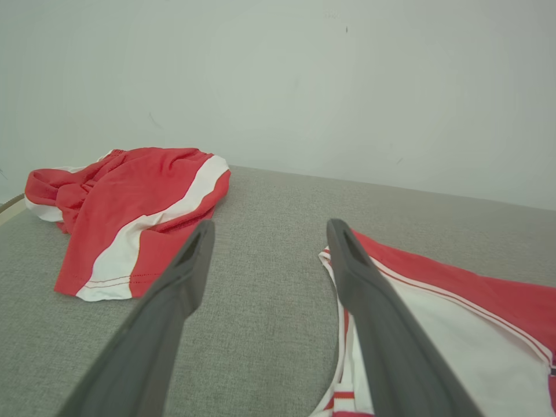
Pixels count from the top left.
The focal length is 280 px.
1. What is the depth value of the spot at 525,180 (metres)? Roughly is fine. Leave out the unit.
0.67
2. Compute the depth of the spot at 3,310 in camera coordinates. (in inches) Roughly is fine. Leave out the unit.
8
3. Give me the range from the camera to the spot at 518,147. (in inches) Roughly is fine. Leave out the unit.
25
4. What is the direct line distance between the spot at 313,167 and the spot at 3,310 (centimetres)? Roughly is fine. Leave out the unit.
60
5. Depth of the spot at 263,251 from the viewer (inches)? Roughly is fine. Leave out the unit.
11
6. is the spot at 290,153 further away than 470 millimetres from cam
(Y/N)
Y.
